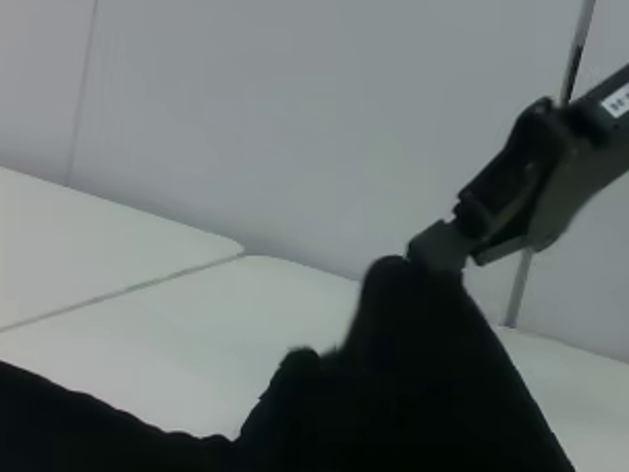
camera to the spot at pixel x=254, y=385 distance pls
about 66.8 centimeters
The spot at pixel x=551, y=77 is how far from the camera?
about 86.2 centimeters
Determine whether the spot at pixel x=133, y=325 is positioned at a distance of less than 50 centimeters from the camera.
no
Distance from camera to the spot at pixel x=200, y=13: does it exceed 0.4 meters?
yes
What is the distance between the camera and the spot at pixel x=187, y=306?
about 77.8 centimeters
